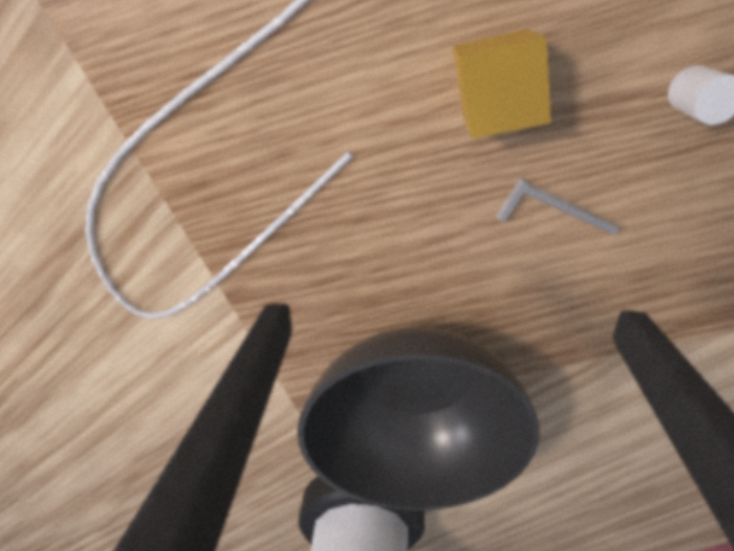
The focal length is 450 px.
Estimate the camera's range to the bowl located at 418,422. 11.0 in
Can you measure the bowl located at 418,422 to the cap located at 707,94? 8.7 in
Which is farther out, pixel 73,534 or the cap located at 707,94? pixel 73,534
So how far is pixel 396,356 from the block located at 503,82? 4.6 in
